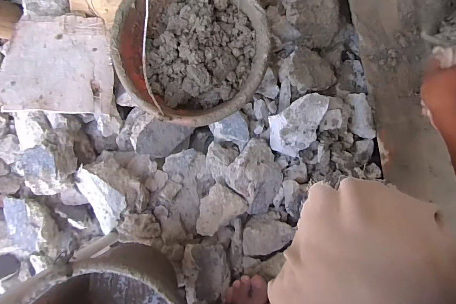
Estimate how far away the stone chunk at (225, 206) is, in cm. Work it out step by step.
Edges: (197, 232), (244, 199)
Actual span ≈ 11.2 cm
Span in the image = √((244 − 197)² + (232 − 199)²) = 57 px
Focal length ≈ 300 px
Depth = focal length × actual span ÷ span in the image = 300 × 11.2 ÷ 57 = 58.9 cm
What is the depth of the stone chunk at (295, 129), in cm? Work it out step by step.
Edges: (269, 143), (329, 106)
Actual span ≈ 13.7 cm
Span in the image = √((329 − 269)² + (143 − 106)²) = 70 px
Depth = focal length × actual span ÷ span in the image = 300 × 13.7 ÷ 70 = 58.7 cm
